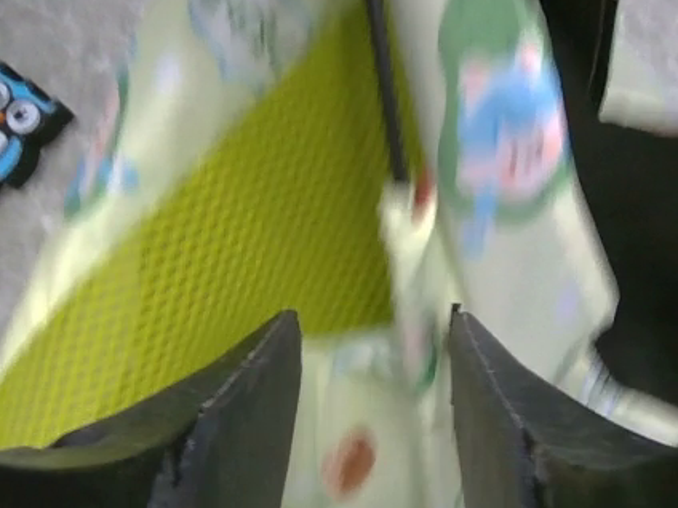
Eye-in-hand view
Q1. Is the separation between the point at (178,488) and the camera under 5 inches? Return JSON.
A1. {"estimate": true}

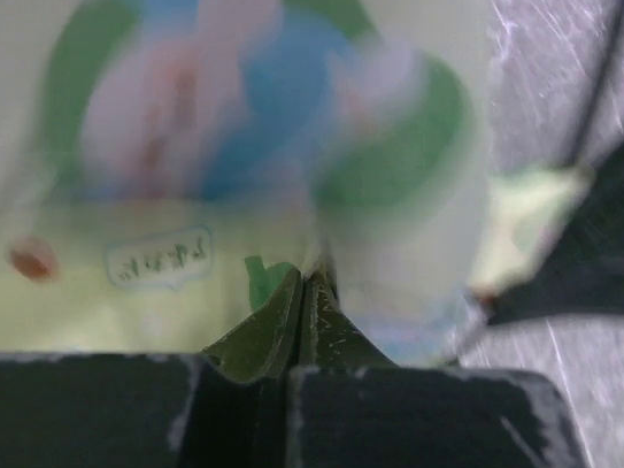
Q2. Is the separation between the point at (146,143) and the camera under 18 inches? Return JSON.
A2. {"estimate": true}

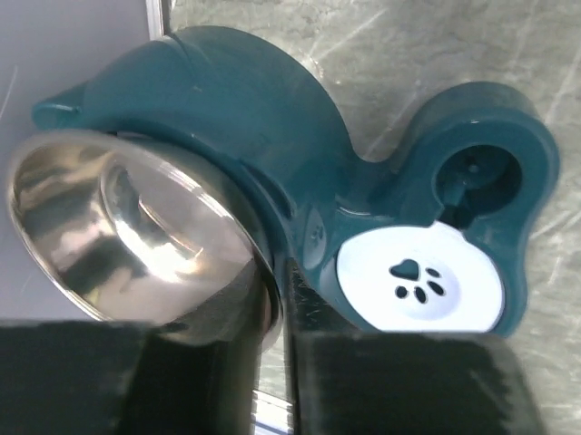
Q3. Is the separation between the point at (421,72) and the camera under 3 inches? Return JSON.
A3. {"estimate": false}

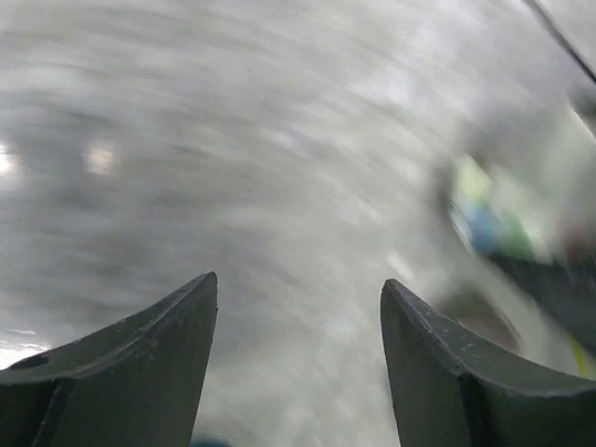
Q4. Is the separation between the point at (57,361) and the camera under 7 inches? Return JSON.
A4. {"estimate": true}

